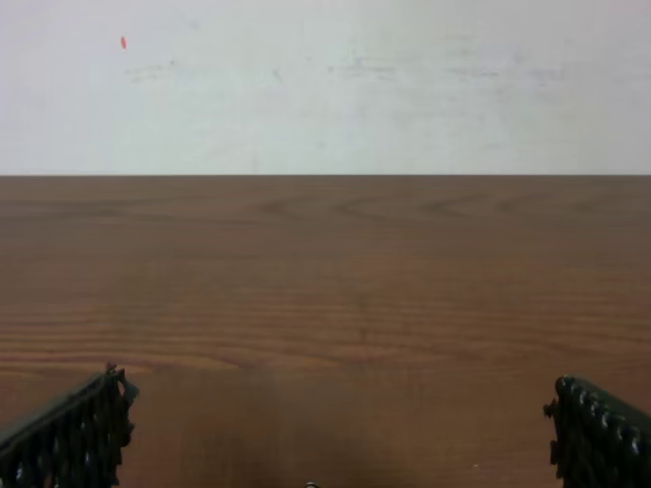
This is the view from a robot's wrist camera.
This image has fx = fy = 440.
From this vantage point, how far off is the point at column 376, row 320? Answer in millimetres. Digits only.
362
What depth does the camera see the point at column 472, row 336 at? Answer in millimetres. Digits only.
345
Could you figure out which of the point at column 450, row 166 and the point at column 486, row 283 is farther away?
point at column 450, row 166
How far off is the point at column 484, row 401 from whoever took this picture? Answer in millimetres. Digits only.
293
